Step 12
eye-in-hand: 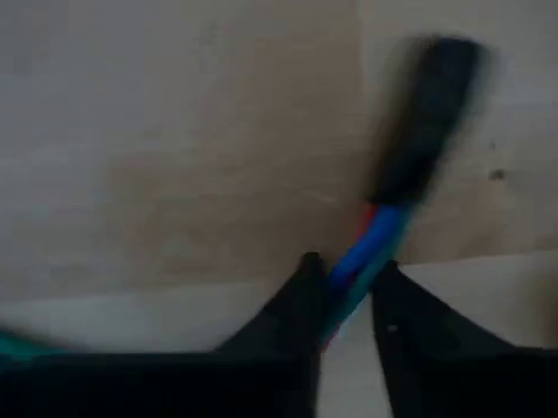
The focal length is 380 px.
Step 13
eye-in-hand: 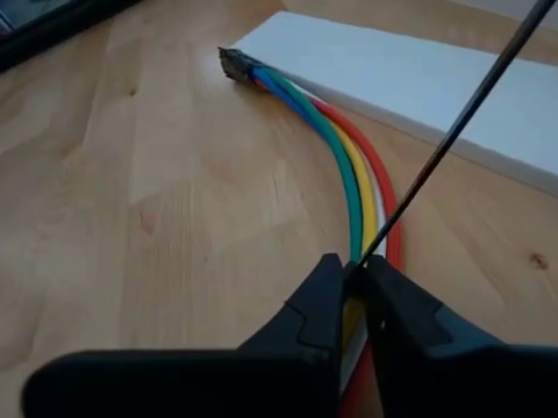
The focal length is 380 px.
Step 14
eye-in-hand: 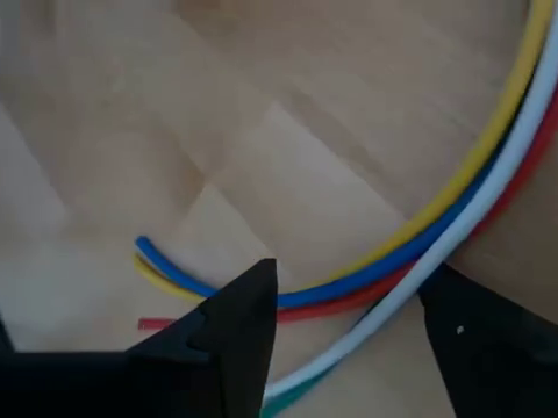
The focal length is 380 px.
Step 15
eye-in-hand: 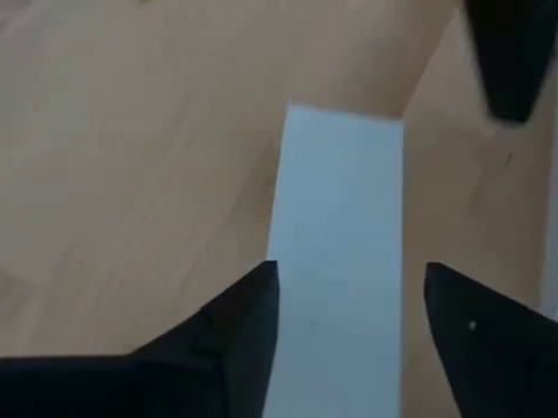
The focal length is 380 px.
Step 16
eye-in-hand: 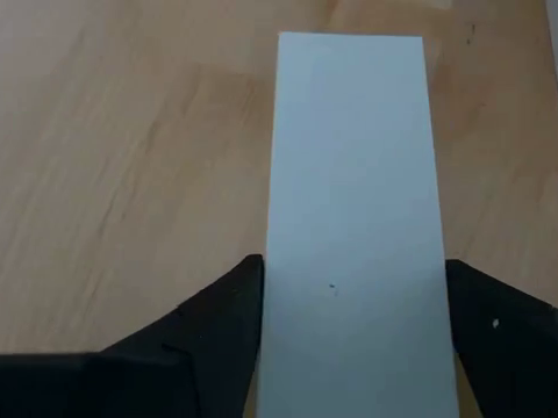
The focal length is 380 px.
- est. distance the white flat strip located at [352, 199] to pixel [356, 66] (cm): 4.4
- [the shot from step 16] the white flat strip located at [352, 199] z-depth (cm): 10.7
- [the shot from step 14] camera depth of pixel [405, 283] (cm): 10.2
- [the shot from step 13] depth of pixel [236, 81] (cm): 22.7
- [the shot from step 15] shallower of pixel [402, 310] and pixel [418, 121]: pixel [402, 310]
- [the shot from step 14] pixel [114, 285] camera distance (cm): 20.5
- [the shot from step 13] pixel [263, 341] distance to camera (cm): 6.3
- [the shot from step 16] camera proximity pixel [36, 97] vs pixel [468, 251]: pixel [468, 251]
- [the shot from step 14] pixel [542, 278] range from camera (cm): 8.8
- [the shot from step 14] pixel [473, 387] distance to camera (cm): 7.4
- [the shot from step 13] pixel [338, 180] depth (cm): 15.4
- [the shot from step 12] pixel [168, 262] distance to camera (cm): 10.4
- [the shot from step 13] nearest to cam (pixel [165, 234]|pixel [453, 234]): pixel [453, 234]
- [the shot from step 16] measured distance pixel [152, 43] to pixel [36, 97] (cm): 4.1
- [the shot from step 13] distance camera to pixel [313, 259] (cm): 13.6
